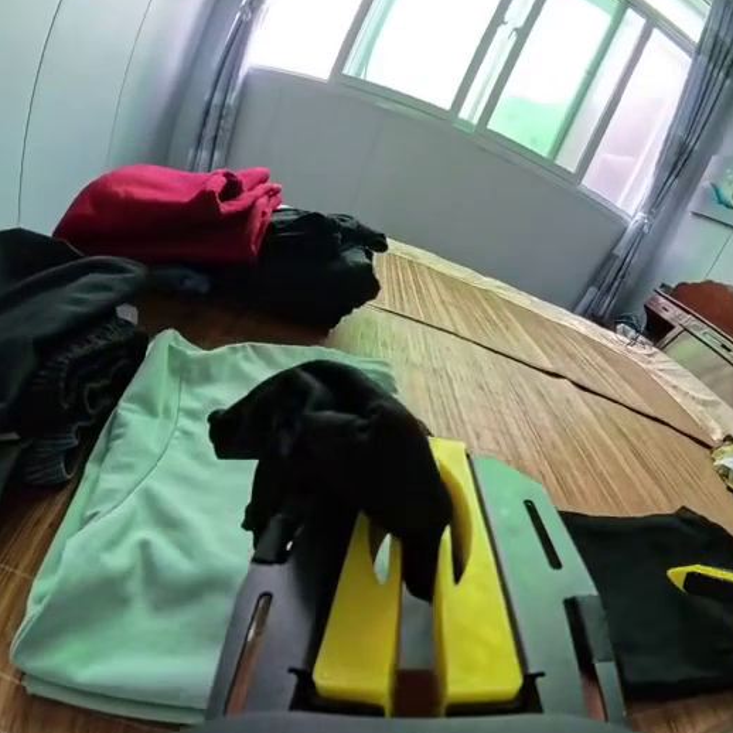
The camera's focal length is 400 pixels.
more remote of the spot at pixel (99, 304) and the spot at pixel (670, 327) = the spot at pixel (670, 327)
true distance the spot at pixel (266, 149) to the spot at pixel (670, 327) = 3.3 meters
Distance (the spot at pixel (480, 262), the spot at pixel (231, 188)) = 2.8 meters
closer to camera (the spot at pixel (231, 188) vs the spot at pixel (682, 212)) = the spot at pixel (231, 188)
